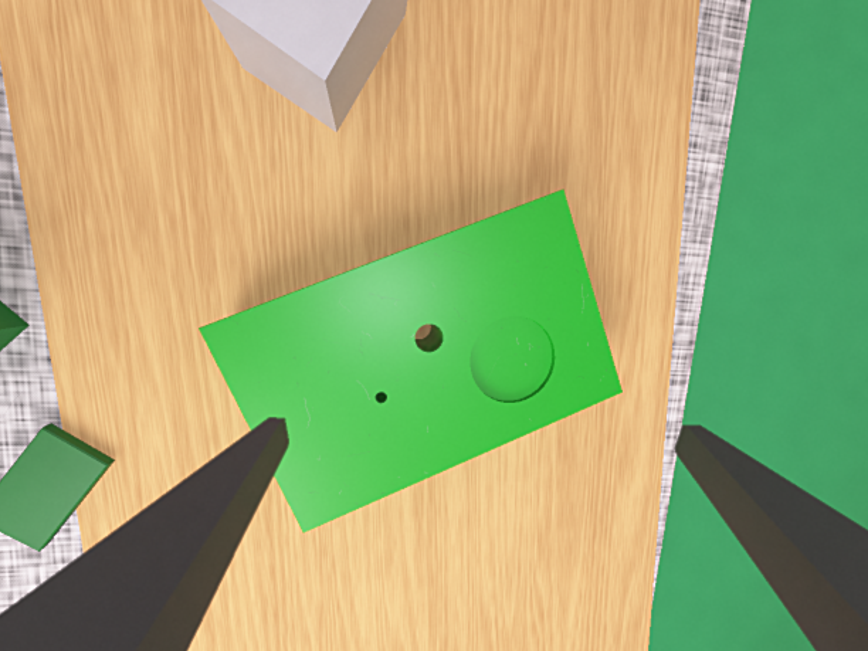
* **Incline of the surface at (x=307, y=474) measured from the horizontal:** 0°
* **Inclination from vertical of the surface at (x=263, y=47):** 0°
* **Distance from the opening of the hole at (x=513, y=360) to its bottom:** 0.004 meters
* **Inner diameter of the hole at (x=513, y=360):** 0.050 meters
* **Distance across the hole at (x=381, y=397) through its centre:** 0.006 meters
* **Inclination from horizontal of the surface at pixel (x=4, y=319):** 90°
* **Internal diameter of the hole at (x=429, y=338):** 0.016 meters
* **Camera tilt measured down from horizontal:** 79°
